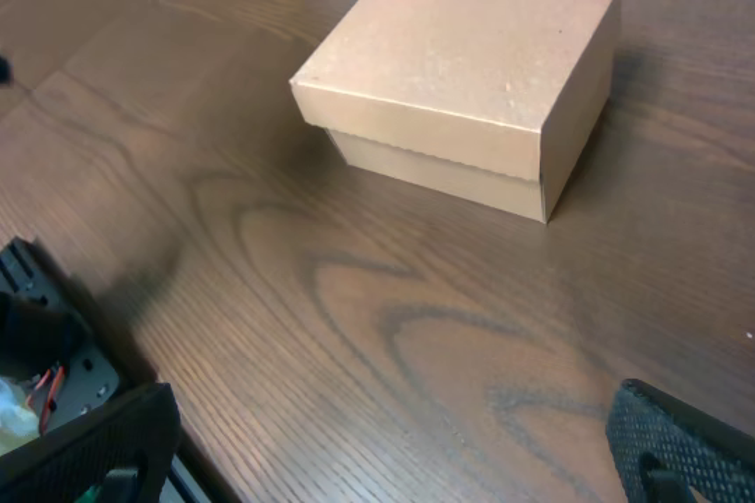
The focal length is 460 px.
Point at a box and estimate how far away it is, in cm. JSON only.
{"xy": [452, 88], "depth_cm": 28.4}
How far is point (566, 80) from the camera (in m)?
0.259
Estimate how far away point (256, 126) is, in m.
0.507
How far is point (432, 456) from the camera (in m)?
0.283
